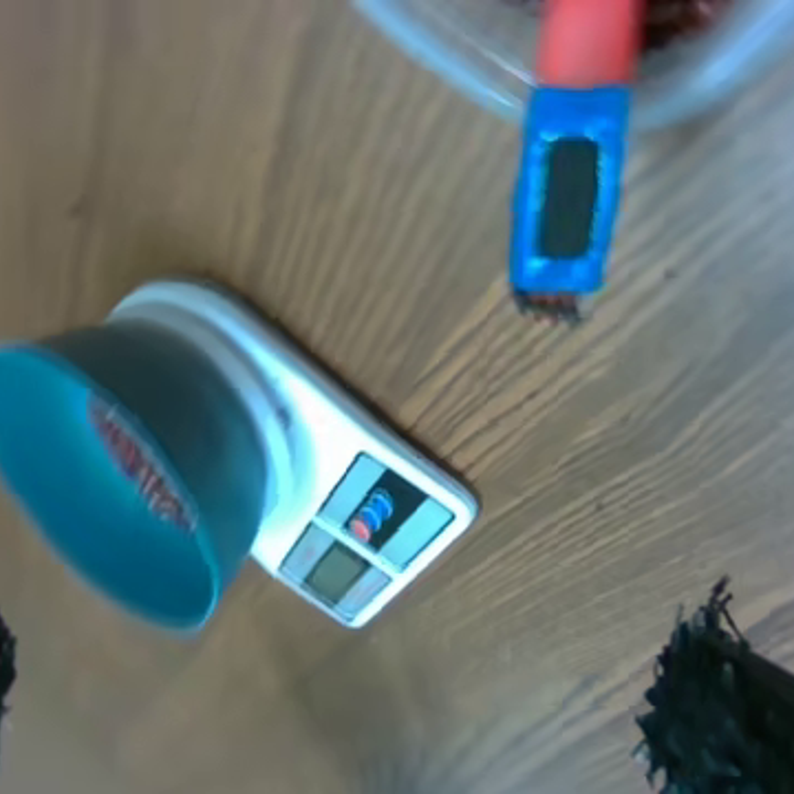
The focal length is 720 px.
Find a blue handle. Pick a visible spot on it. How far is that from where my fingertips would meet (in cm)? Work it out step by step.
Where the fingertips would meet: at (338, 656), depth ~ 9.5 cm
Blue handle: at (567, 210), depth ~ 16.0 cm
Ahead = object depth - fingertip depth = 16.0 - 9.5 = 6.5 cm
Right of the fingertips ~ 5.1 cm
Down from the fingertips ~ -7.6 cm
Total distance = sqrt(ahead**2 + right**2 + down**2) = sqrt(6.5**2 + 5.1**2 + (-7.6)**2) = 11.2 cm
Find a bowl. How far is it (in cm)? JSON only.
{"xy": [117, 497], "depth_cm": 43.2}
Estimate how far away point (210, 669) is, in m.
0.639
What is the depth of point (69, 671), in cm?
90.5
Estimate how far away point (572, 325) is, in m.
0.273
